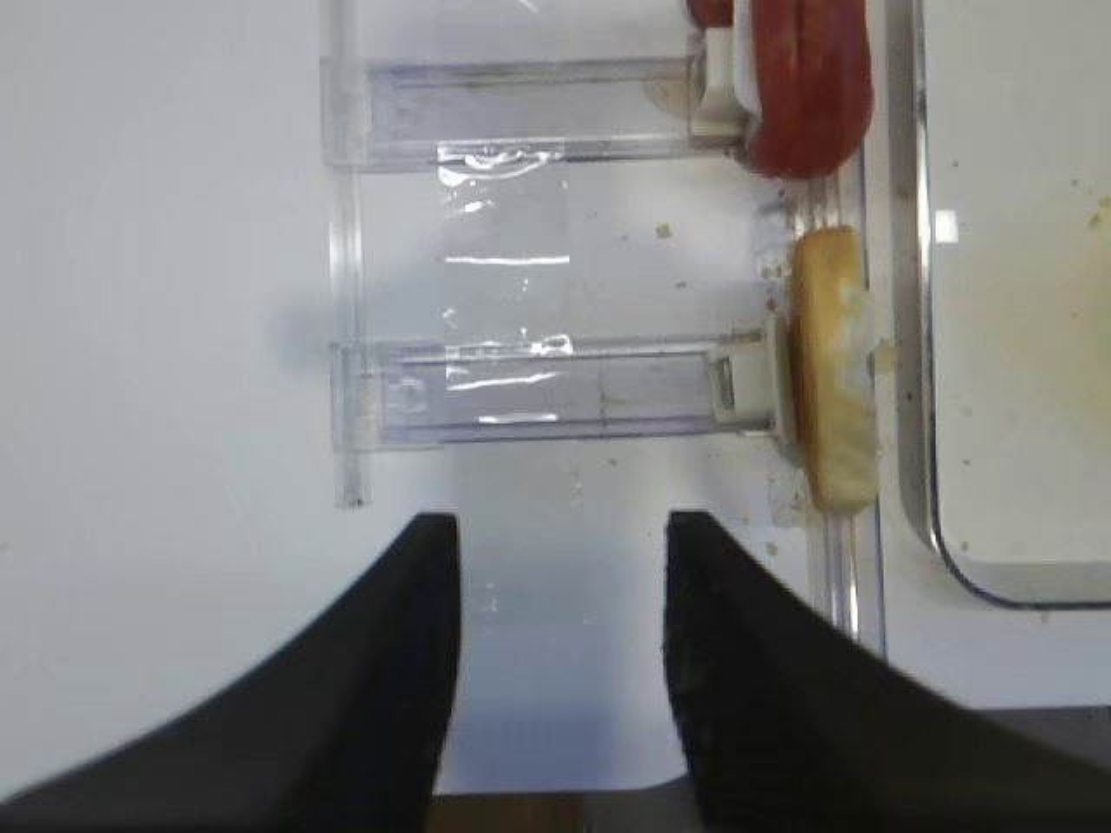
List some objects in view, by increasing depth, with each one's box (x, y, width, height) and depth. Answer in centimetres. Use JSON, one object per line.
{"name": "yellow bread piece", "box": [792, 227, 86, 287], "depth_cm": 21.4}
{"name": "red sausage", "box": [746, 0, 129, 179], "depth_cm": 24.2}
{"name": "white tray", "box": [920, 0, 191, 606], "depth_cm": 29.7}

